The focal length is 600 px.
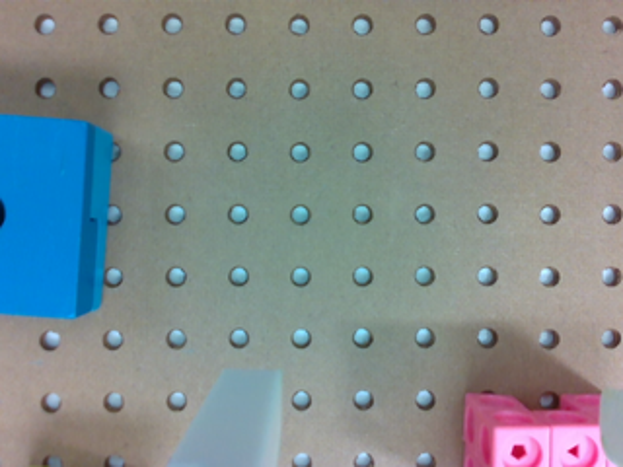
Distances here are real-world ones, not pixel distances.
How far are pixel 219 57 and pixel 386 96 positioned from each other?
69 millimetres

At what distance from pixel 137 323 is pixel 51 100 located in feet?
0.317

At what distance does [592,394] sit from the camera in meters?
0.246

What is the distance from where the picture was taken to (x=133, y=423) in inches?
9.64

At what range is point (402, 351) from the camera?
0.245 meters

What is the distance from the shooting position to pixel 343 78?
24.2 centimetres

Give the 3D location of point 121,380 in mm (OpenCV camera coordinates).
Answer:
(-78, 60, 244)

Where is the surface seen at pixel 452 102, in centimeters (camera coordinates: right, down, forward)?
(5.7, -5.3, 24.3)

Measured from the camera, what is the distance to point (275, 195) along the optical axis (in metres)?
0.243

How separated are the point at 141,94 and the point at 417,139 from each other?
0.113 metres

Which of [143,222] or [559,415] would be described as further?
[143,222]

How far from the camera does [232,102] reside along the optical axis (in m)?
0.242

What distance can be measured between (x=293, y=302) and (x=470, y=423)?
0.085m

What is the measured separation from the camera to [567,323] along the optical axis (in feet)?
0.807

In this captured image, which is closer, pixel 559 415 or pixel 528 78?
pixel 559 415

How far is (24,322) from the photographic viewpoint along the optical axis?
243mm
